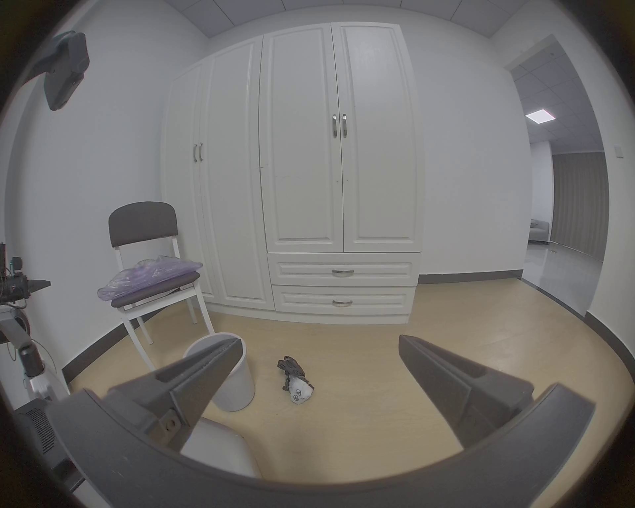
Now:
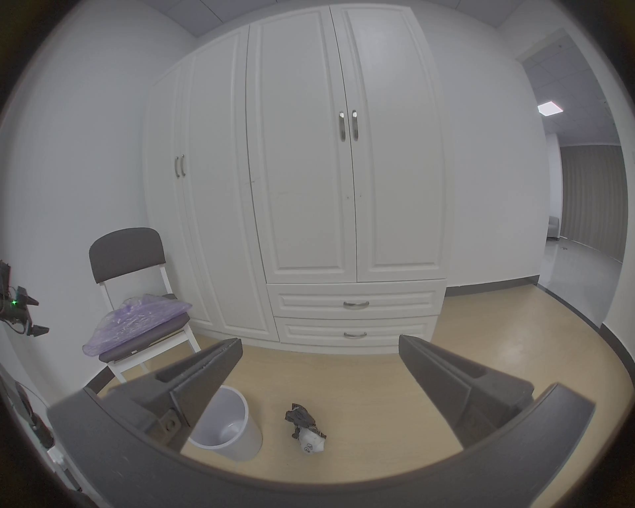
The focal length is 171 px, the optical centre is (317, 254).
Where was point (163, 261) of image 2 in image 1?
[175, 233]
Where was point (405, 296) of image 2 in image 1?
[385, 266]
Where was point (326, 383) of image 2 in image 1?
[316, 345]
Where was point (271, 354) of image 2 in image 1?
[267, 323]
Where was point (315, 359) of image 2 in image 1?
[307, 327]
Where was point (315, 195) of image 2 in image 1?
[311, 179]
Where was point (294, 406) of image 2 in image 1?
[286, 357]
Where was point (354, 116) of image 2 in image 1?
[344, 119]
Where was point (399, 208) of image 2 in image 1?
[378, 191]
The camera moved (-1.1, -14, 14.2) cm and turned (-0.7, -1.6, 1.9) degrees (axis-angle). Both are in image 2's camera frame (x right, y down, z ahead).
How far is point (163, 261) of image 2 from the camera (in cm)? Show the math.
Match in image 1: (175, 233)
Lens distortion: too large to triangulate
Depth ≈ 68.2 cm
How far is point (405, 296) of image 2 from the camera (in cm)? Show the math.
Match in image 1: (385, 266)
Lens distortion: too large to triangulate
Depth ≈ 66.7 cm
